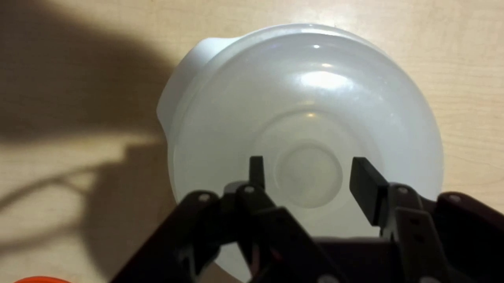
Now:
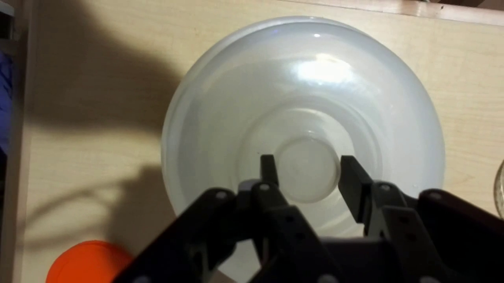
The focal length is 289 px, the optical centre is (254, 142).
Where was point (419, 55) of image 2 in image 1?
[448, 19]
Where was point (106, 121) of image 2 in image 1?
[39, 122]
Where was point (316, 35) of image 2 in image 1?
moved
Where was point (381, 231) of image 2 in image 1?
on the gripper
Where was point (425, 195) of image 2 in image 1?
on the gripper
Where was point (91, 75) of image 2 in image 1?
[12, 60]
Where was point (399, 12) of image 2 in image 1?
out of view
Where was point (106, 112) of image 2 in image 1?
[37, 110]
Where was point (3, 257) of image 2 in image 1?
out of view
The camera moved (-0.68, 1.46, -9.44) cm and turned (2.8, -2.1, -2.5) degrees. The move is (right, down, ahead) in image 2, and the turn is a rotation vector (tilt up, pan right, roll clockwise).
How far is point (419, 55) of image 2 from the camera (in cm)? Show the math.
Same point in image 1: (448, 19)
Lens distortion: small
With the camera's turn undone = (448, 19) rotated by (-2.8, 2.1, 2.5) degrees = (465, 41)
Disparity in x = 465 − 419 = 46 px
Pixels from centre = 465 − 254 = 211 px
Depth = (focal length × move right − pixels from centre × move ahead) ÷ disparity = (289 × (-0.68) − 211 × (-9.44)) ÷ 46 = (-196.52 − (-1991.84)) ÷ 46 = 1795.32 ÷ 46 = 39.0 cm
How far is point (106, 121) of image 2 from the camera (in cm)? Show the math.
Same point in image 1: (39, 122)
Lens distortion: small
With the camera's turn undone = (39, 122) rotated by (-2.8, 2.1, 2.5) degrees = (56, 128)
Disparity in x = 56 − 106 = -50 px
Pixels from centre = 56 − 254 = -198 px
Depth = (focal length × move right − pixels from centre × move ahead) ÷ disparity = (289 × (-0.68) − (-198) × (-9.44)) ÷ (-50) = (-196.52 − 1869.12) ÷ (-50) = -2065.64 ÷ (-50) = 41.3 cm
